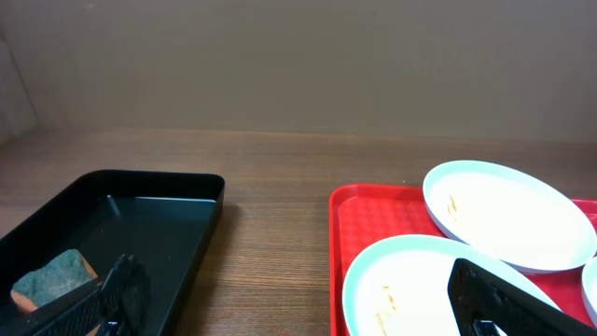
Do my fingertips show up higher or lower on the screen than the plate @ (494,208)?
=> lower
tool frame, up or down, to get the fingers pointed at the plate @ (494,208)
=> down
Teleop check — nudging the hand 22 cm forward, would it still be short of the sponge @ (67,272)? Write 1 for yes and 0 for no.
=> 0
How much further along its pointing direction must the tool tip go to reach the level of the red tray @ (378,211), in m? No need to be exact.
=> 0.26
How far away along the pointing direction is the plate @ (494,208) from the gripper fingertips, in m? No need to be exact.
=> 0.27
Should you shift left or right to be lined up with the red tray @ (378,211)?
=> right
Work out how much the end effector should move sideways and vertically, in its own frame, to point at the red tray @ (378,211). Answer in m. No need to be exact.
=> 0.10 right / 0.15 down
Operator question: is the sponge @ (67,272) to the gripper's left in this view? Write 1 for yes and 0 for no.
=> 1
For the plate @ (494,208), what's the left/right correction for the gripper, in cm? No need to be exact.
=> 26 right
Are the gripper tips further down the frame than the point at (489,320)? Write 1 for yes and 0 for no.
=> 0
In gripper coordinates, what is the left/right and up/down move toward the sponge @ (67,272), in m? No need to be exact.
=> 0.23 left / 0.15 down
